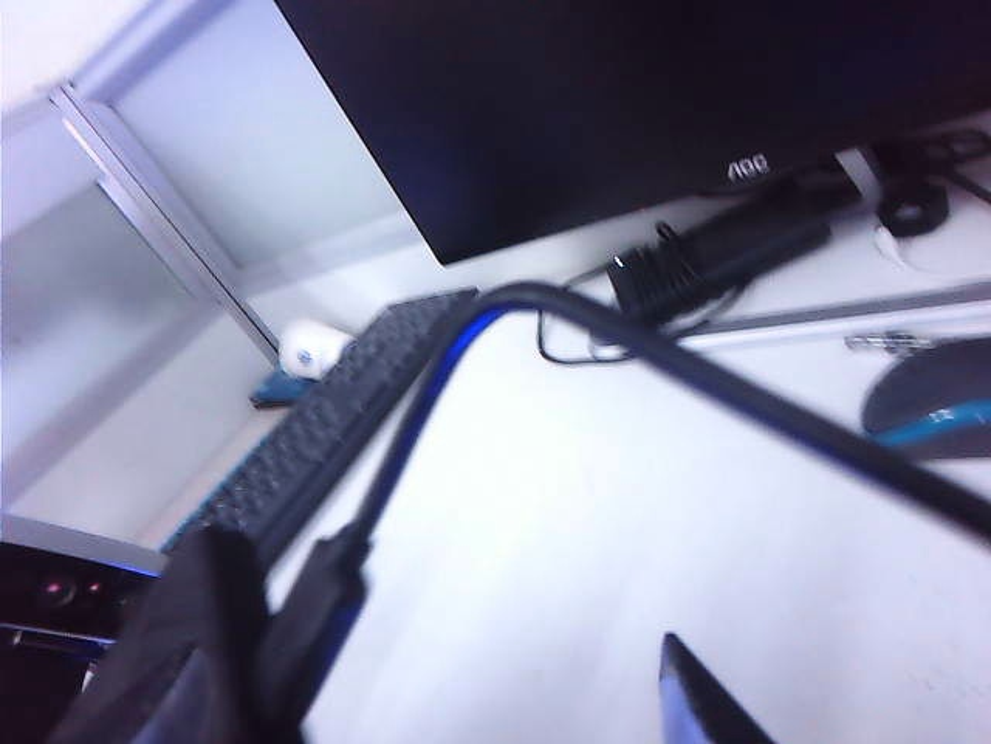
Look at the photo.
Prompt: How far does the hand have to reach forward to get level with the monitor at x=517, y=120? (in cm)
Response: About 42.4 cm

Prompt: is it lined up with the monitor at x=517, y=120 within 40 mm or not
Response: Yes

